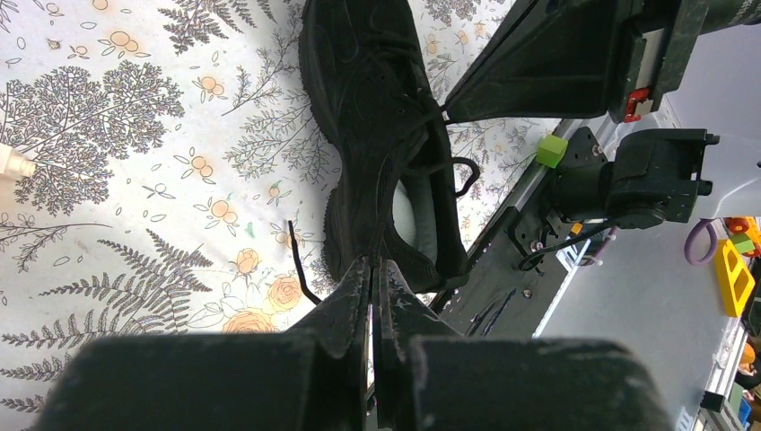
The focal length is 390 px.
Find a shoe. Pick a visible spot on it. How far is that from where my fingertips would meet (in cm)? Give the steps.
Where the fingertips would meet: at (376, 268), depth ≈ 14.9 cm
Shoe: at (376, 112), depth ≈ 26.5 cm
Forward = object depth - fingertip depth = 26.5 - 14.9 = 11.6 cm
Right of the fingertips ≈ -0.2 cm
Down from the fingertips ≈ -9.2 cm
Total distance = √(forward² + right² + down²) = √(11.6² + (-0.2)² + (-9.2)²) = 14.8 cm
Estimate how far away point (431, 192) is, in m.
0.291
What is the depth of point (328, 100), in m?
0.293
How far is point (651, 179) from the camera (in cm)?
34.6
